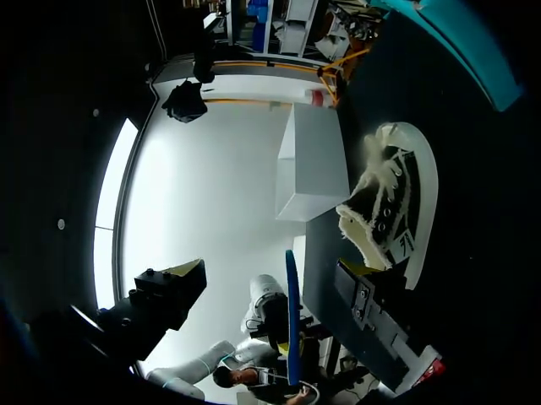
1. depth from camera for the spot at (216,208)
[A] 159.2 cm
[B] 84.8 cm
A
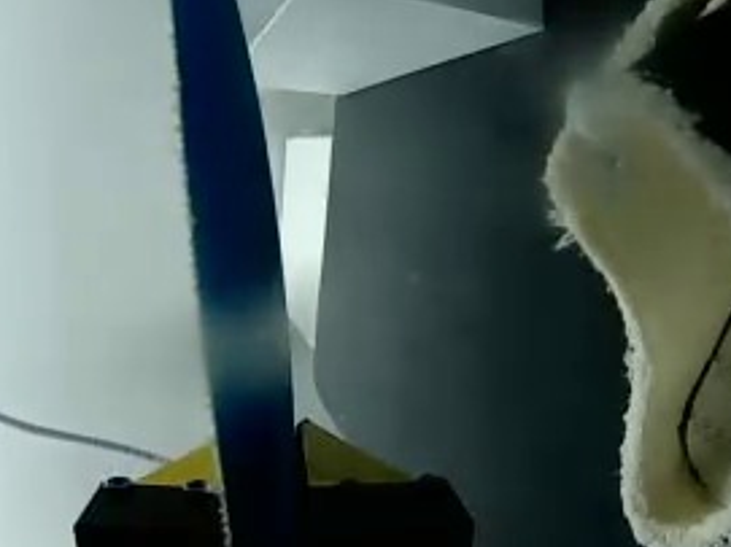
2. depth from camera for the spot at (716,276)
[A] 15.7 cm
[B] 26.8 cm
A
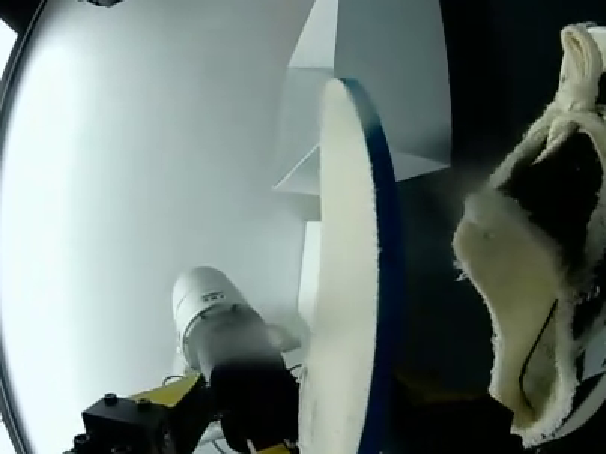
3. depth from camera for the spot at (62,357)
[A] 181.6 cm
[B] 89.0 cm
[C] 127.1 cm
C
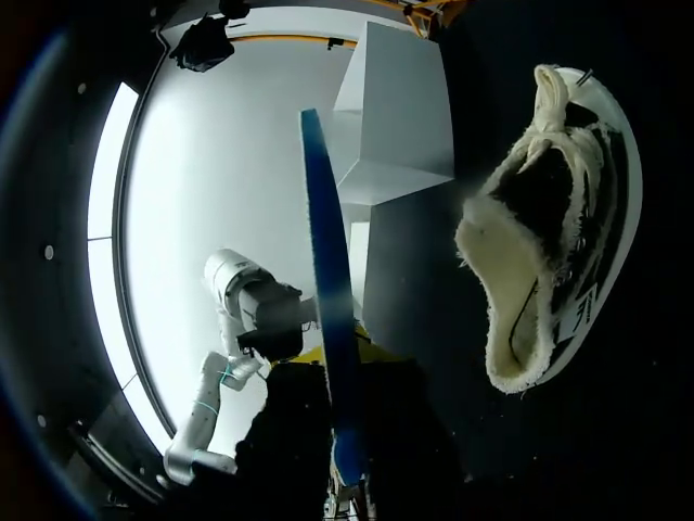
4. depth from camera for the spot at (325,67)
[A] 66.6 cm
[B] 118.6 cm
B
